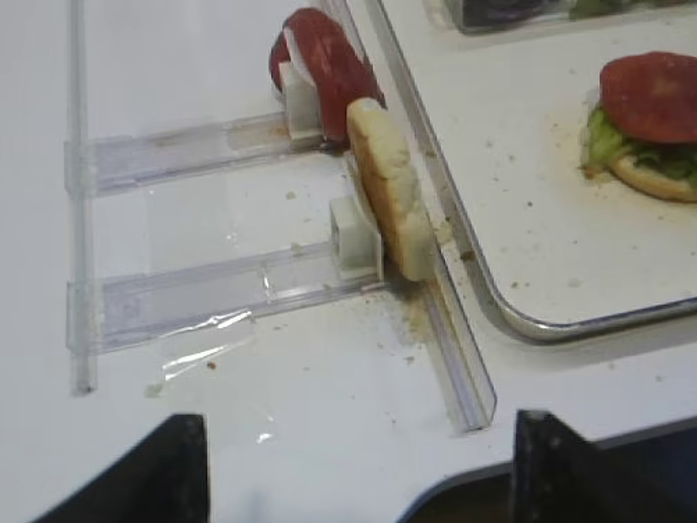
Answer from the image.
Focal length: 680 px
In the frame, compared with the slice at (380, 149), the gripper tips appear lower.
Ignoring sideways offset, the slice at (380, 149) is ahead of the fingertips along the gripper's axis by 17.4 cm.
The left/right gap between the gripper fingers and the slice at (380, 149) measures 1.0 cm to the right.
